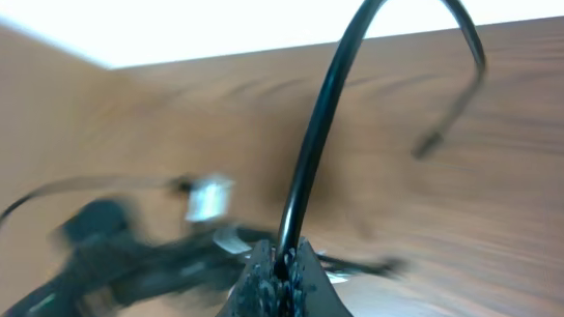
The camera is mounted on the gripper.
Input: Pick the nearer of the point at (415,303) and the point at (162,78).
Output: the point at (415,303)
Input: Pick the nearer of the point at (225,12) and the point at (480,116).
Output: the point at (480,116)
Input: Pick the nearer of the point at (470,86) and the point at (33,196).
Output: the point at (470,86)
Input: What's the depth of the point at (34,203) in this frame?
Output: 86.9 cm
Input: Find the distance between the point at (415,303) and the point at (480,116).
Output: 23.6 cm
